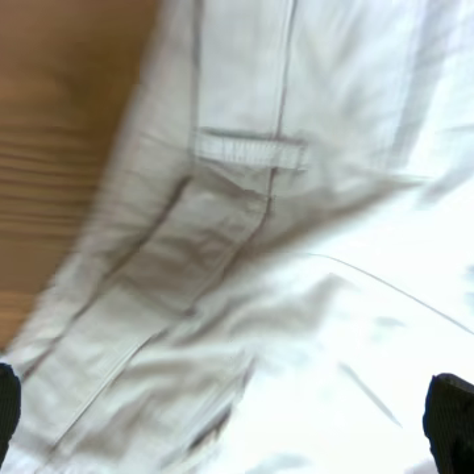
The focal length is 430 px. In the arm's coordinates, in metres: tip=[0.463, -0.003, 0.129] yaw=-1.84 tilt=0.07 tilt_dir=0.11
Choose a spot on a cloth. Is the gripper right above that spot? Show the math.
Cloth: pixel (362, 232)
Going straight down, the gripper lands at: (232, 202)
Error right in the picture ≈ 0.070 m
Error up in the picture ≈ -0.015 m
Picture right, in the arm's axes = (cos(yaw), sin(yaw)) = (cos(-1.84), sin(-1.84)) = (-0.266, -0.964)
Picture up, in the arm's axes = (-sin(yaw), cos(yaw)) = (0.964, -0.266)
Move = error right × picture right + error up × picture up = 0.070 × (-0.266, -0.964) + (-0.015) × (0.964, -0.266) = (-0.033, -0.063) m
Target = tip + move = (0.463, -0.003) + (-0.033, -0.063) = (0.430, -0.066) m
Length of the move = √((-0.033)² + (-0.063)²) = 0.071 m
Lined up (within 0.02 m)? 0.071 ≥ 0.02, so no
